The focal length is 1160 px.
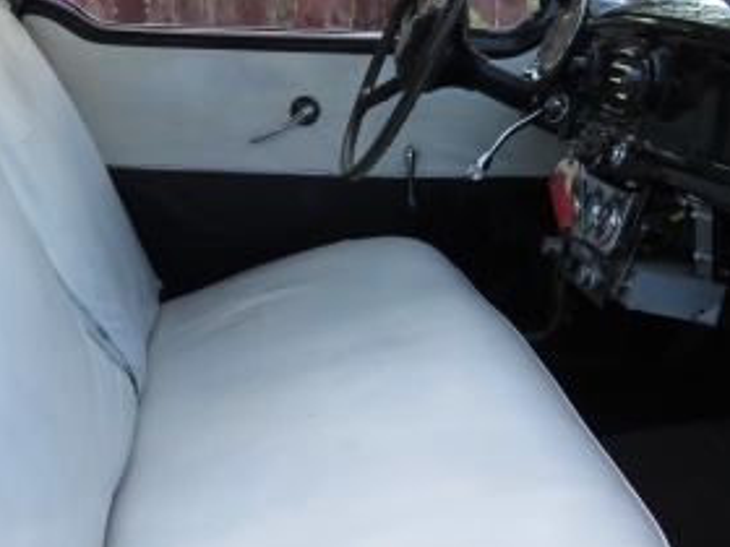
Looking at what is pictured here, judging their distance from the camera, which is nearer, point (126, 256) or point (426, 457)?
point (426, 457)

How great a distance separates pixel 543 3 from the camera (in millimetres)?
2714

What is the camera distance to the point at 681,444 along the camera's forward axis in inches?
92.7

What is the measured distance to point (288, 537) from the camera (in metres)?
1.26

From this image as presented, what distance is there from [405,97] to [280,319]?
45 cm

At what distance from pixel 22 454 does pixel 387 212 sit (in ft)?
5.42

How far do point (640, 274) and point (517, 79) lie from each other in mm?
497

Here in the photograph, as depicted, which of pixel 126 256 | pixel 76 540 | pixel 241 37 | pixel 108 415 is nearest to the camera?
pixel 76 540

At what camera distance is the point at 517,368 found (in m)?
1.64

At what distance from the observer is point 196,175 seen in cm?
272

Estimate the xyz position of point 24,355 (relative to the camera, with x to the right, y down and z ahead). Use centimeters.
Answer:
(-38, 9, 129)

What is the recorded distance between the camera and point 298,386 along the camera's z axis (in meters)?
1.68

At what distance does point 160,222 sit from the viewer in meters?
2.75

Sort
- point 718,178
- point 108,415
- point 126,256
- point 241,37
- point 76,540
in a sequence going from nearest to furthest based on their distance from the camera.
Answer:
point 76,540 < point 108,415 < point 718,178 < point 126,256 < point 241,37

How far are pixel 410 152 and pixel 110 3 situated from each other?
0.79 m

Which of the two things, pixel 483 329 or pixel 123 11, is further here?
pixel 123 11

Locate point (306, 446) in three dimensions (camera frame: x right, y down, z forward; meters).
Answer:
(-0.08, 0.22, 1.48)

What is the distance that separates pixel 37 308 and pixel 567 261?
1.32m

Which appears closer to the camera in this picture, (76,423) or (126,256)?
(76,423)

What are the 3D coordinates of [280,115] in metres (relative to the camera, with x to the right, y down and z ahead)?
(-0.20, -0.36, 2.68)

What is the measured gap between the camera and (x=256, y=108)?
8.79 feet

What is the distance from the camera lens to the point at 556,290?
268 cm

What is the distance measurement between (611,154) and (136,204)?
116 cm
